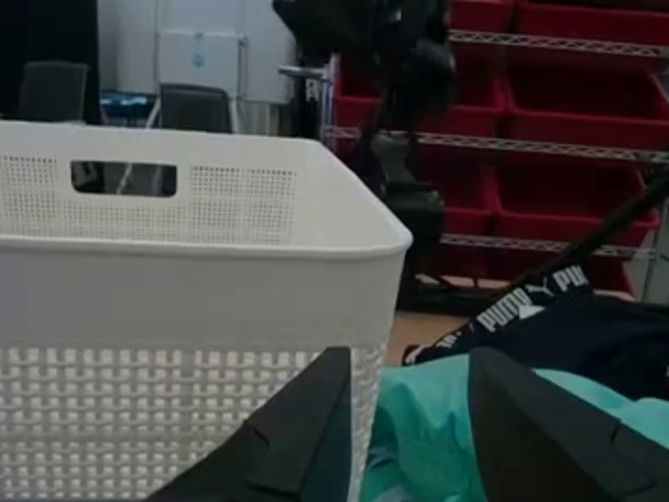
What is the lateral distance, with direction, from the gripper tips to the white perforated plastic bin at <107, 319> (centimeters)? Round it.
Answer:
Roughly 7 cm left.
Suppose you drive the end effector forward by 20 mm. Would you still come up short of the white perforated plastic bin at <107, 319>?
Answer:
yes
